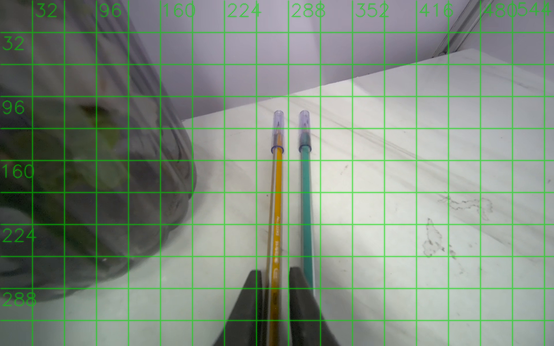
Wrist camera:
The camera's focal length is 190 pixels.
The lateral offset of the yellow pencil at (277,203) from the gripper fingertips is 0.2 cm right.
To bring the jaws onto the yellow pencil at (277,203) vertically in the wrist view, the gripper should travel 1.0 cm up.
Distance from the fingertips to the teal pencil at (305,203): 5.3 cm.
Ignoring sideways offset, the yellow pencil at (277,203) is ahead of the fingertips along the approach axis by 4.5 cm.
